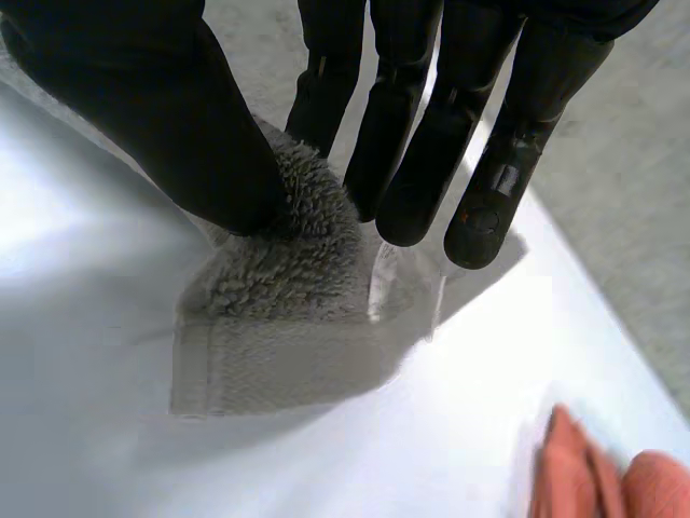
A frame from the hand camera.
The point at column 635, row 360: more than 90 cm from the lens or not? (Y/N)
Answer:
N.
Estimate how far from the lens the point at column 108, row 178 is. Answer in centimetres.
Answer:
Roughly 17.1 cm.
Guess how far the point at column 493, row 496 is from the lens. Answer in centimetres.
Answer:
Roughly 22.1 cm.
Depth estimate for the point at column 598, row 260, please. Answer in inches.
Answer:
Roughly 20.2 in.
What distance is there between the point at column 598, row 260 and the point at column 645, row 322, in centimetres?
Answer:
Roughly 8.8 cm.
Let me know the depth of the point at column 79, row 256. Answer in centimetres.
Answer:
Roughly 15.0 cm.
